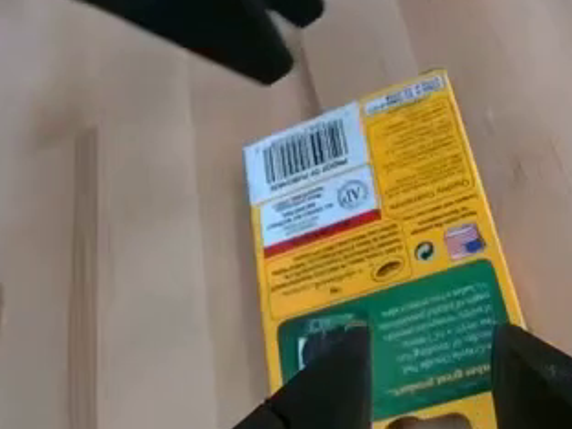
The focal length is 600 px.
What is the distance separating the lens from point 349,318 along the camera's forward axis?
160mm

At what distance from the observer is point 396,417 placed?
142 mm

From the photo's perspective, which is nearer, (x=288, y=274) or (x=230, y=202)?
(x=288, y=274)

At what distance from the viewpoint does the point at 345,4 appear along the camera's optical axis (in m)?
0.23

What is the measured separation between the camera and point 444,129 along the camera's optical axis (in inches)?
6.77

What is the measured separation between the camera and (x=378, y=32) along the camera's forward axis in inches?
8.46

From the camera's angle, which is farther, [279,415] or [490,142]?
[490,142]

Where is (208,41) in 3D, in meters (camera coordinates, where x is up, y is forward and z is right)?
(0.042, 0.154, -0.018)

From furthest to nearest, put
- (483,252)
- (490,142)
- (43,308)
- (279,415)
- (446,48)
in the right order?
(43,308) → (446,48) → (490,142) → (483,252) → (279,415)

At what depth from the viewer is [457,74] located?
19.1 cm

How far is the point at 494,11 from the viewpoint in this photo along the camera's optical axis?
19.5cm

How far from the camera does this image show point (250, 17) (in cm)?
14.9

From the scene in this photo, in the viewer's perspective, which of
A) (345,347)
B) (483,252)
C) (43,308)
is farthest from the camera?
(43,308)

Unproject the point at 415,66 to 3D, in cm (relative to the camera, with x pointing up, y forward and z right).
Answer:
(5.0, 20.0, 4.4)

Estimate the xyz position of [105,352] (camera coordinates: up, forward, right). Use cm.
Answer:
(-4.6, 20.8, -5.9)

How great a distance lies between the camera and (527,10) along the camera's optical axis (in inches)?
7.45

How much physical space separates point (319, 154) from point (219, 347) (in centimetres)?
6.7

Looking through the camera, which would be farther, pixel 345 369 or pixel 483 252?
pixel 483 252

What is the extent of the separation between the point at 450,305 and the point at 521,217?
0.113ft

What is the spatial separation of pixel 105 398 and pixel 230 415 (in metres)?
0.05

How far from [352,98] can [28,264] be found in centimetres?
14.0

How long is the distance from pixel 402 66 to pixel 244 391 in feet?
0.38

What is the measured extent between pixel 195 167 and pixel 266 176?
41 mm
